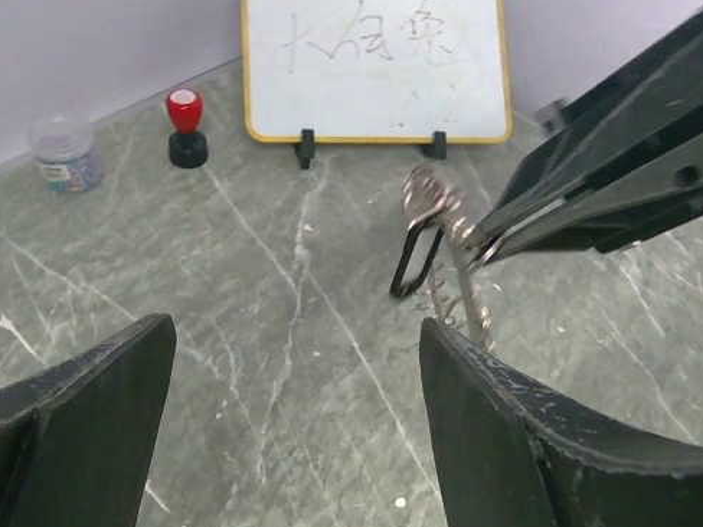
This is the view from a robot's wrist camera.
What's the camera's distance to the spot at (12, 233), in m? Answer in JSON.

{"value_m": 0.492}

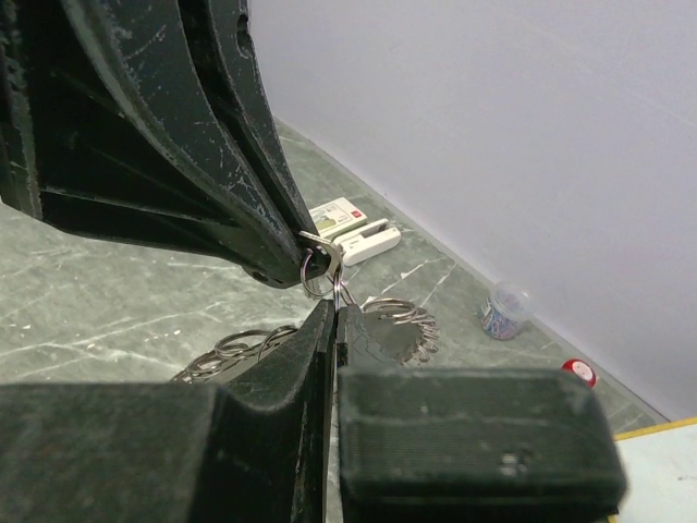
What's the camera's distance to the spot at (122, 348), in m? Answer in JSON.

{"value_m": 0.440}

